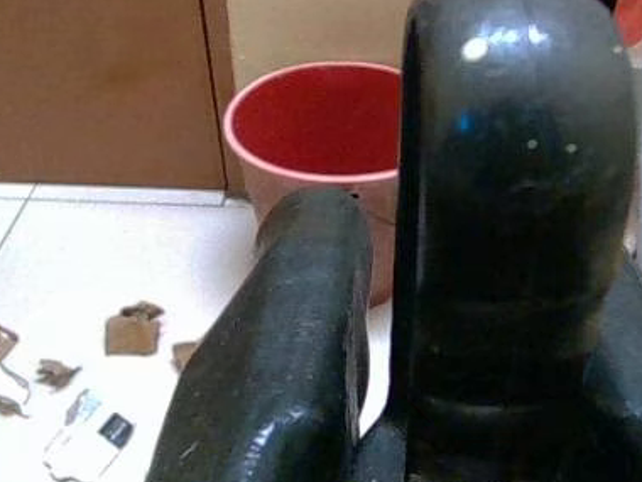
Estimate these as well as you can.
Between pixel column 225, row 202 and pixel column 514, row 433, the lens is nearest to pixel column 514, row 433.
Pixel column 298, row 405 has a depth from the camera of 5.9 cm.
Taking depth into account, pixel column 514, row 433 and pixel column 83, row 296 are 108.7 cm apart.
